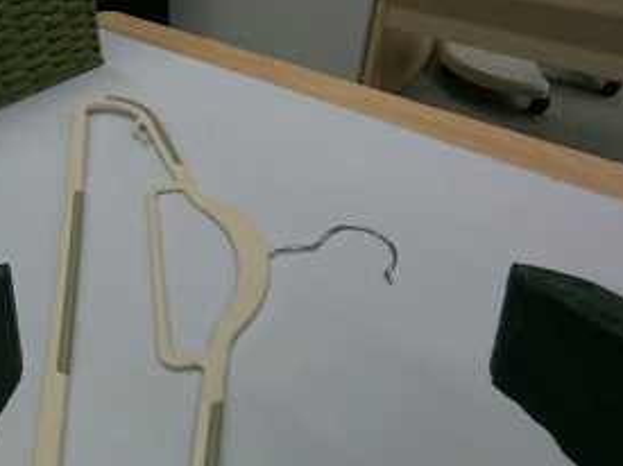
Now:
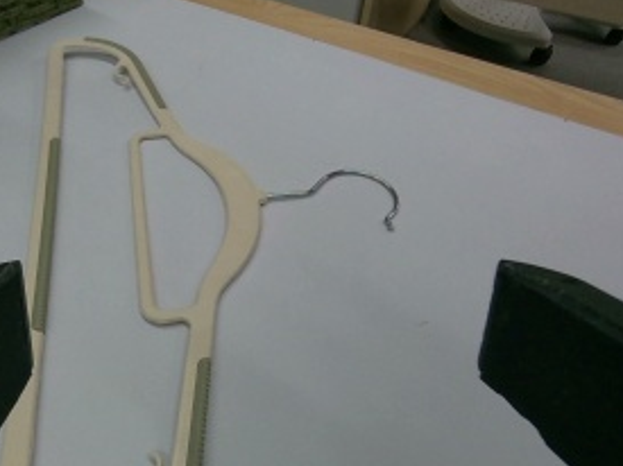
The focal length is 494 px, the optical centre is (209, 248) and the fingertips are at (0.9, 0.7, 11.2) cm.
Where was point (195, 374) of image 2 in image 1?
[209, 416]
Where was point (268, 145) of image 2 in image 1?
[276, 200]
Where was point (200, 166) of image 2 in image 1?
[212, 219]
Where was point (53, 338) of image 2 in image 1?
[76, 381]
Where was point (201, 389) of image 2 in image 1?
[214, 431]
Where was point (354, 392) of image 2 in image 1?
[360, 433]
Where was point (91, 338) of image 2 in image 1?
[112, 382]
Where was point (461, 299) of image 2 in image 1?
[458, 348]
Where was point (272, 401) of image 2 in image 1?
[281, 442]
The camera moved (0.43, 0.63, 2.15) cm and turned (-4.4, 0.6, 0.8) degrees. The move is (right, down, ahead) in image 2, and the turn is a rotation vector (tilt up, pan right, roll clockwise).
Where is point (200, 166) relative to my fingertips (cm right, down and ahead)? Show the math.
In image 1: (212, 219)
Lens distortion: small
Corrected for the turn = (212, 219) rotated by (4.4, -0.6, -0.8) degrees = (206, 181)
Disparity in y = 181 - 166 = 15 px
Pixels from centre = 181 - 248 = -67 px
Depth = (focal length · move down - pixels from centre · move ahead) / disparity = (494 · 0.63 - (-67) · 2.15) / 15 = (311.22 - (-144.05)) / 15 = 455.27 / 15 = 30.4 cm
Right of the camera = (x - centre x) · depth / focal length = (200 - 209) · 30.4 / 494 = -0.6 cm
Down from the camera = (y - centre y) · depth / focal length = (166 - 248) · 30.4 / 494 = -5.0 cm
Offset = (right, down, depth) - fingertips = (-0.6, -5.0, 30.4) - (0.9, 0.7, 11.2) = (-1.5, -5.7, 19.2) cm
Is that point where the fingertips would close? no
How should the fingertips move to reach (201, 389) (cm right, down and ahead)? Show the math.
In image 1: (214, 431)
Lens distortion: small
Corrected for the turn = (214, 431) rotated by (4.4, -0.6, -0.8) degrees = (211, 389)
Disparity in x = 211 - 201 = 10 px
Pixels from centre = 211 - 209 = 2 px
Depth = (focal length · move right - pixels from centre · move ahead) / disparity = (494 · 0.43 - 2 · 2.15) / 10 = (212.42 - 4.3) / 10 = 208.12 / 10 = 20.8 cm
Right of the camera = (x - centre x) · depth / focal length = (201 - 209) · 20.8 / 494 = -0.3 cm
Down from the camera = (y - centre y) · depth / focal length = (389 - 248) · 20.8 / 494 = 5.9 cm
Offset = (right, down, depth) - fingertips = (-0.3, 5.9, 20.8) - (0.9, 0.7, 11.2) = (-1.2, 5.2, 9.6) cm
Is that point where the fingertips would close? no
